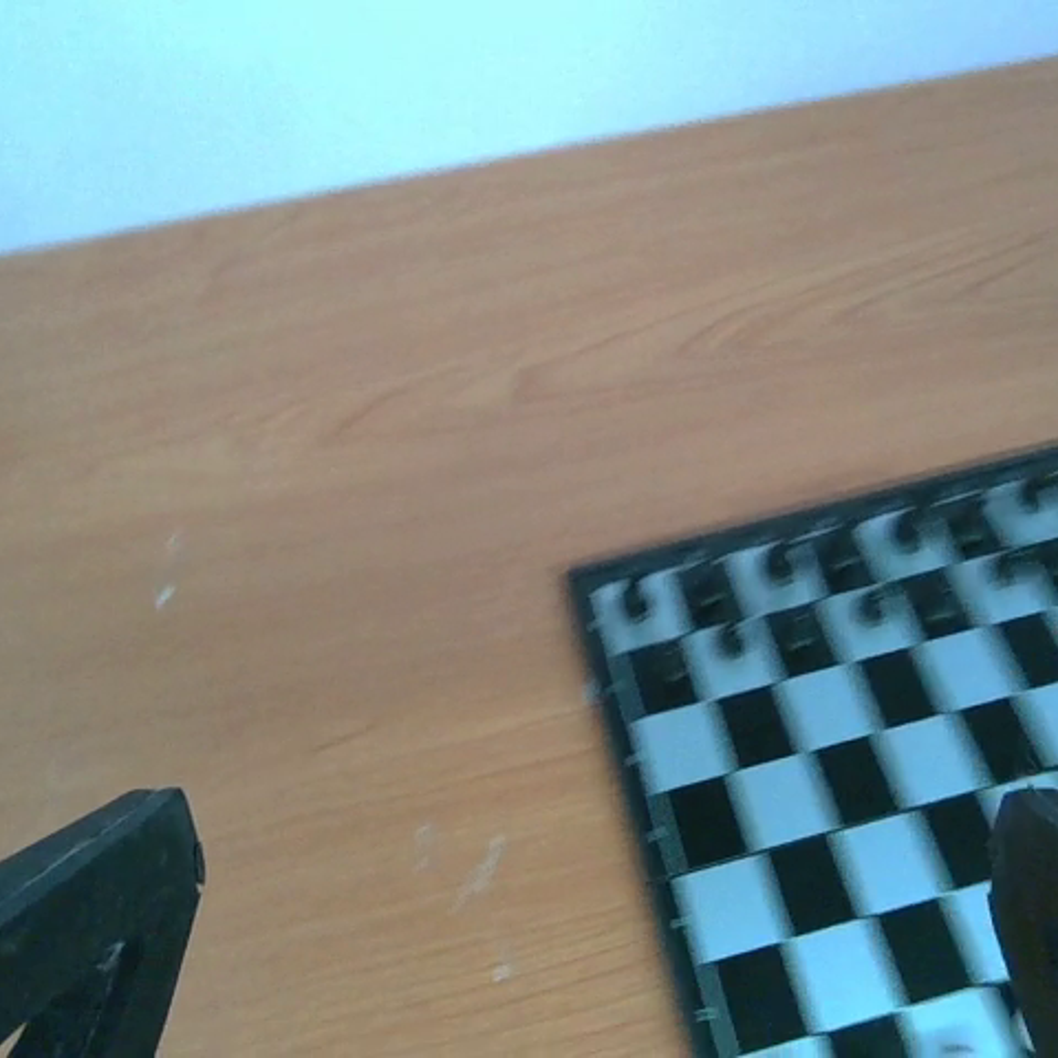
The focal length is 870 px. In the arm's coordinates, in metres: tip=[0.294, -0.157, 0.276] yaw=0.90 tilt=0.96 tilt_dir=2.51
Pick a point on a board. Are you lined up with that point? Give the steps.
Board: at (827, 684)
Where the gripper would land, going straight down: (633, 975)
Error right in the image ~ 0.085 m
Error up in the image ~ 0.110 m
Image right, in the arm's axes = (cos(yaw), sin(yaw)) = (cos(0.90), sin(0.90)) = (0.622, 0.783)
Image up, in the arm's axes = (-sin(yaw), cos(yaw)) = (-0.783, 0.622)
Move = error right * image right + error up * image up = 0.085 * (0.622, 0.783) + 0.110 * (-0.783, 0.622) = (-0.033, 0.135) m
Goal = tip + move = (0.294, -0.157) + (-0.033, 0.135) = (0.261, -0.022) m
Distance to move = sqrt((-0.033)**2 + 0.135**2) = 0.139 m
Lined up (within 0.02 m)? 0.139 >= 0.02, so no
